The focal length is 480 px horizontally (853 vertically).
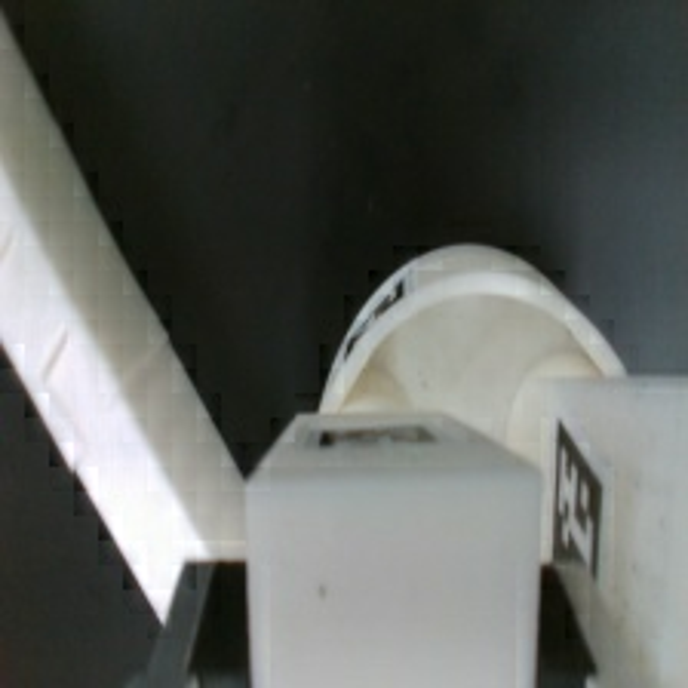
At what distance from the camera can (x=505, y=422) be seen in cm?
14.1

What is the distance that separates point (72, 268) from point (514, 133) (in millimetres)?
127

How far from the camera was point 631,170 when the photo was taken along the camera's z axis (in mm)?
141

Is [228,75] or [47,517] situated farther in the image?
[47,517]

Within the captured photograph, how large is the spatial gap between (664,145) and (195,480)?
0.482 ft

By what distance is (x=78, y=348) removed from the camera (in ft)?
0.43

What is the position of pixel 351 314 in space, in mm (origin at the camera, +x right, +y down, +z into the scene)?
(1, -4, 154)

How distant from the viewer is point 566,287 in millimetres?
147

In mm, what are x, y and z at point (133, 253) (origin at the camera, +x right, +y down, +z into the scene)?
(-70, -16, 158)

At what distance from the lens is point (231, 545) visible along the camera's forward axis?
0.481ft

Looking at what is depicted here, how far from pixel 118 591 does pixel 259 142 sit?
0.10 m

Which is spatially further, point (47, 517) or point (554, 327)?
point (47, 517)

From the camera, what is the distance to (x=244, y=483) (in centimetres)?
16.5

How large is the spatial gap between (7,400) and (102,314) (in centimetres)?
6.1

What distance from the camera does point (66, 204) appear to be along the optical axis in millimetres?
142

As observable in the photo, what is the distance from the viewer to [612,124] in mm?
140

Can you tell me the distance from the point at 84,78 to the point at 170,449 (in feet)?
0.23

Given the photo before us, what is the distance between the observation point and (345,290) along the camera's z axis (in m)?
0.15

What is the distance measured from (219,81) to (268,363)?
52 mm

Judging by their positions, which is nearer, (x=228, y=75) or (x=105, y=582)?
(x=228, y=75)

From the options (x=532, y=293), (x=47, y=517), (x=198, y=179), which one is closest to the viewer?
(x=532, y=293)

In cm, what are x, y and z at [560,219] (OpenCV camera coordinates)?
(6.3, -2.0, 14.4)

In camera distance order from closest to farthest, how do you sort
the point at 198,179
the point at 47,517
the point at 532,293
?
the point at 532,293 → the point at 198,179 → the point at 47,517
